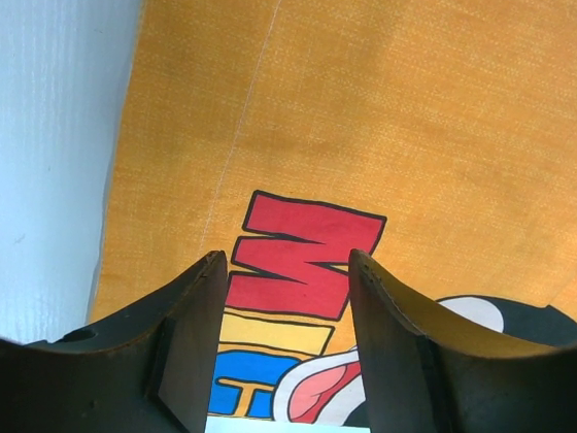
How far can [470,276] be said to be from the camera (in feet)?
0.811

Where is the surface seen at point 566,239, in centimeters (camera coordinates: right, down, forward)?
(16.6, 1.4, 24.1)

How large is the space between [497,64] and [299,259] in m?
0.133

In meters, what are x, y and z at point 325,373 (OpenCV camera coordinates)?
(0.025, 0.106, 0.273)

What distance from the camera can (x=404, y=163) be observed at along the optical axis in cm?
19.8

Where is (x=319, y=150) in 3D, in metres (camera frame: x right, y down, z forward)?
(0.015, -0.031, 0.187)

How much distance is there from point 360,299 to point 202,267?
0.163 ft

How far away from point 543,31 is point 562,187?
0.088 m

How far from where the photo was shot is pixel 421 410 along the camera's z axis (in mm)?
69

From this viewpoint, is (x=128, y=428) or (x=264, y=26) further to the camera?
(x=264, y=26)

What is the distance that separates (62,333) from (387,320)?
0.203m

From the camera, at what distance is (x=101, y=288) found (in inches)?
8.25

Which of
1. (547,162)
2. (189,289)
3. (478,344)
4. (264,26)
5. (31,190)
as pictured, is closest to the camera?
(478,344)

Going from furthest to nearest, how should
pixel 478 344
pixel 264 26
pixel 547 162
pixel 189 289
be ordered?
pixel 547 162 > pixel 264 26 > pixel 189 289 > pixel 478 344

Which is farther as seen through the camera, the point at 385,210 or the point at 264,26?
the point at 385,210

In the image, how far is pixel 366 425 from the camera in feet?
1.033

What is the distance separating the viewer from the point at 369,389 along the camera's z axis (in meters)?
0.114

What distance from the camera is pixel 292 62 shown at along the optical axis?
0.542ft

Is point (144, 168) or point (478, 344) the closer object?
point (478, 344)

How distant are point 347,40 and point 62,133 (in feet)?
0.412

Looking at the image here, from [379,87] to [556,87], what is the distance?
88 millimetres

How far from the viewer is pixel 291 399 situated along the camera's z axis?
0.283 m

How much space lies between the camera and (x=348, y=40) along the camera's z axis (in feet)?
0.540
